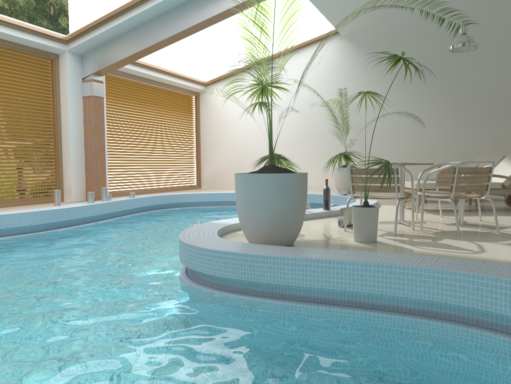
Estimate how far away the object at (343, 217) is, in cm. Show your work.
Opposite edges: (344, 207), (344, 227)
Physical size ≈ 22.8 cm
Size in the image = 227 − 207 = 20 px
Focal length ≈ 440 px
Distance = focal length × physical size ÷ size in the image = 440 × 22.8 ÷ 20 = 501.6 cm
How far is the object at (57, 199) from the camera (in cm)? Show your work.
Opposite edges: (56, 189), (57, 206)
Physical size ≈ 28.9 cm
Size in the image = √((57 − 56)² + (206 − 189)²) = 17 px
Distance = focal length × physical size ÷ size in the image = 440 × 28.9 ÷ 17 = 748.0 cm
